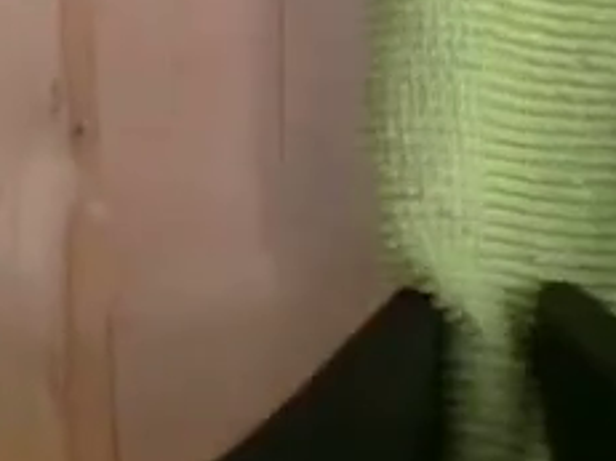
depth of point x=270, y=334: 11.7 centimetres
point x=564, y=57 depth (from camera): 9.9 centimetres
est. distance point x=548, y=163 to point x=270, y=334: 4.3 centimetres
